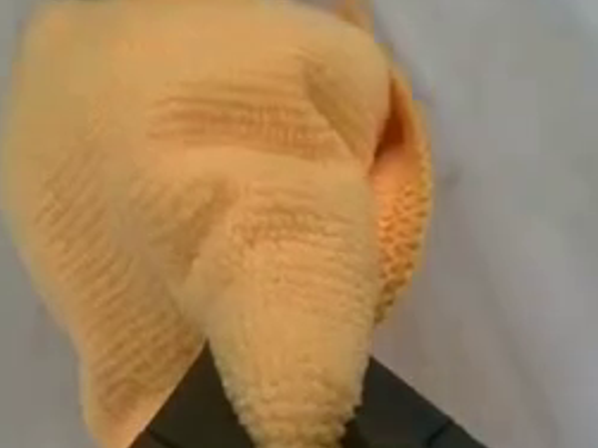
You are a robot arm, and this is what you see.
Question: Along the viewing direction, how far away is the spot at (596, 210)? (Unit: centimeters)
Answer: Around 19.2 cm.

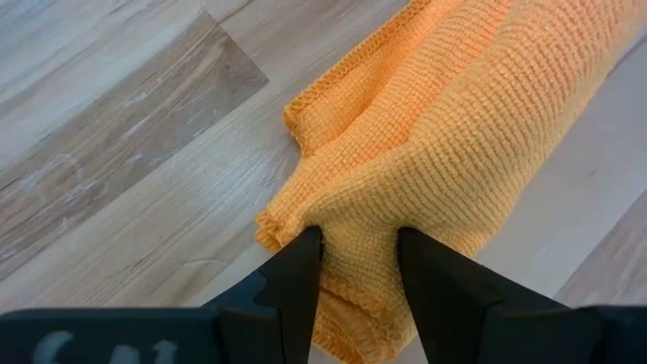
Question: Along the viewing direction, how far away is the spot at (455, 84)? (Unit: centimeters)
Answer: Around 9.9 cm.

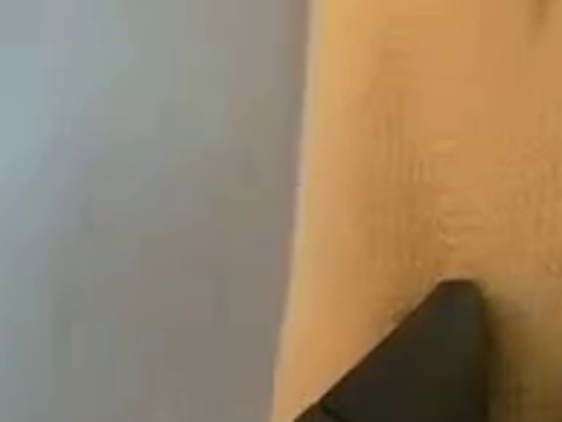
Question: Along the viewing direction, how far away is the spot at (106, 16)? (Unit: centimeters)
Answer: Around 14.4 cm.

